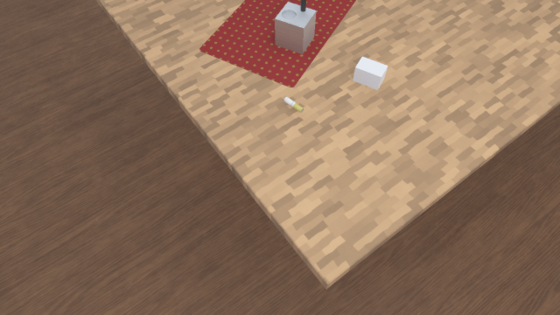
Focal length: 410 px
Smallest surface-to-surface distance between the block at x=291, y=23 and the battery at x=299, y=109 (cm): 13.3
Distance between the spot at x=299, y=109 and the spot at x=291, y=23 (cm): 18.9
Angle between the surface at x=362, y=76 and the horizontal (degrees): 90
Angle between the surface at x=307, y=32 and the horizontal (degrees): 90
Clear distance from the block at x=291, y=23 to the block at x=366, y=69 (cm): 12.7
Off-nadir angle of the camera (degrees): 33
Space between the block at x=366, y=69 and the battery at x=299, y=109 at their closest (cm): 13.1
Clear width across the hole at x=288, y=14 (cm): 3.1
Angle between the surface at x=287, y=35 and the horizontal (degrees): 90
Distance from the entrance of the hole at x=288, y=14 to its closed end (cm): 0.6
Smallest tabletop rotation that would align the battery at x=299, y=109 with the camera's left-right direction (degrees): 43
